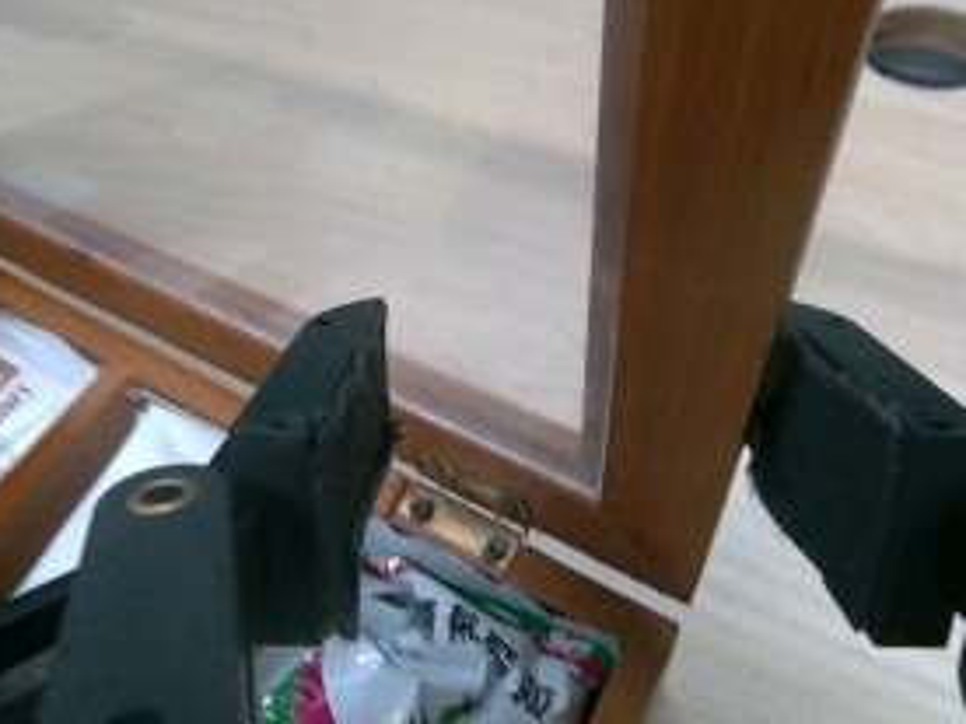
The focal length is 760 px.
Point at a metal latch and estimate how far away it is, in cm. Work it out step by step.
Position in the image: (456, 508)
Edge pixels: (407, 485), (522, 543)
Apparent size = √((522 − 407)² + (543 − 485)²) = 129 px
Physical size ≈ 2.5 cm
Depth = focal length × physical size ÷ apparent size = 760 × 2.5 ÷ 129 = 14.7 cm
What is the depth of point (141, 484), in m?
0.068
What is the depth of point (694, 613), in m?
0.175
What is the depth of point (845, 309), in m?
0.217
